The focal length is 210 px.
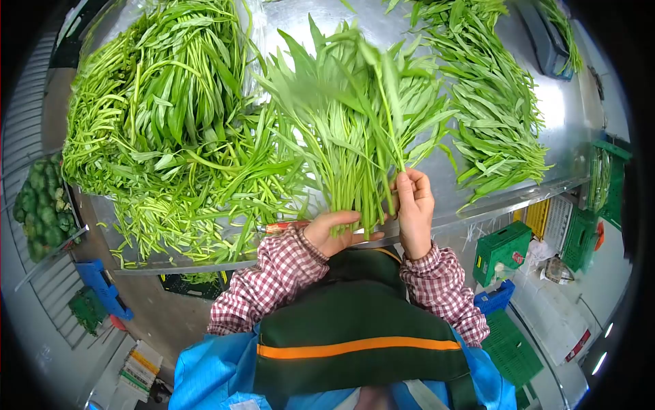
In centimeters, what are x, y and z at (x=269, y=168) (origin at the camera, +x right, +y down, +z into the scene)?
(-8.4, -7.7, 37.1)

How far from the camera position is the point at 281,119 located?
1.187ft

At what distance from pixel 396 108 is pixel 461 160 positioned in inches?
10.61

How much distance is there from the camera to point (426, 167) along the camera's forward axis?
404 millimetres

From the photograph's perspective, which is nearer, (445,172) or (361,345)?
(361,345)

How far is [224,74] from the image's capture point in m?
0.245

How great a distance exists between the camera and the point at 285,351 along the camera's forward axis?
17.3 cm

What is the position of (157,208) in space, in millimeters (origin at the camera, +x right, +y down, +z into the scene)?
(-410, -7, 433)

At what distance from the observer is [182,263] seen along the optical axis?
51.5 centimetres

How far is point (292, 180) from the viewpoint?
402mm

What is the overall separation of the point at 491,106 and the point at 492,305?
239.1 centimetres

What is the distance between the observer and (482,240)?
4.262ft

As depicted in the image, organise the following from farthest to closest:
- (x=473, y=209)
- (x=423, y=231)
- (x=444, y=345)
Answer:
(x=473, y=209)
(x=423, y=231)
(x=444, y=345)

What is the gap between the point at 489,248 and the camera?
4.038 ft

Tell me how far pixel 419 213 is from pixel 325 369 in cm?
23.0

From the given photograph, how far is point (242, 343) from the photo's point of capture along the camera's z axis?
207 mm

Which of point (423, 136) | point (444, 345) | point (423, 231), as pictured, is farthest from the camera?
point (423, 136)

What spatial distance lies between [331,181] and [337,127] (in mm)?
95

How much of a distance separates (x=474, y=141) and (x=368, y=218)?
0.321 m

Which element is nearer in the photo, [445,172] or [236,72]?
[236,72]

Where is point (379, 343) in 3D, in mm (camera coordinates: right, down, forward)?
(64, 132, 172)

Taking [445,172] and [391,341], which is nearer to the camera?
[391,341]

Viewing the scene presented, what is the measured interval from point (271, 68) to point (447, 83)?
0.376m
